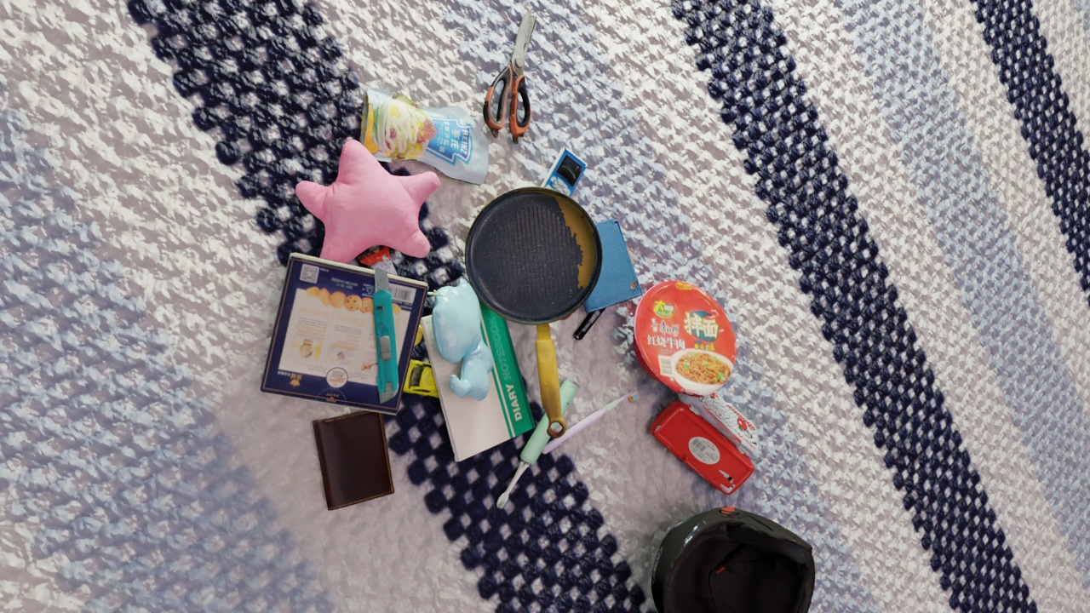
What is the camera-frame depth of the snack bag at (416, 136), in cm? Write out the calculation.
Edge pixels: (362, 119), (488, 151)
Actual span across the line of sight ≈ 18.7 cm
Span in pixels = √((488 - 362)² + (151 - 119)²) = 130 px
Focal length ≈ 780 px
Distance = focal length · actual span / span in pixels = 780 · 18.7 / 130 = 112.2 cm
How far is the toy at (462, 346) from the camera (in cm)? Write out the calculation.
Edge pixels: (449, 285), (476, 400)
Actual span across the line of sight ≈ 16.2 cm
Span in pixels = √((476 - 449)² + (400 - 285)²) = 118 px
Distance = focal length · actual span / span in pixels = 780 · 16.2 / 118 = 107.1 cm
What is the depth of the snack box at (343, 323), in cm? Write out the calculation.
Edge pixels: (360, 267), (329, 403)
Actual span across the line of sight ≈ 18.2 cm
Span in pixels = √((360 - 329)² + (403 - 267)²) = 139 px
Distance = focal length · actual span / span in pixels = 780 · 18.2 / 139 = 102.1 cm
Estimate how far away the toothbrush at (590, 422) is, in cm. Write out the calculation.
Edge pixels: (543, 448), (637, 392)
Actual span across the line of sight ≈ 17.3 cm
Span in pixels = √((637 - 543)² + (448 - 392)²) = 109 px
Distance = focal length · actual span / span in pixels = 780 · 17.3 / 109 = 123.8 cm
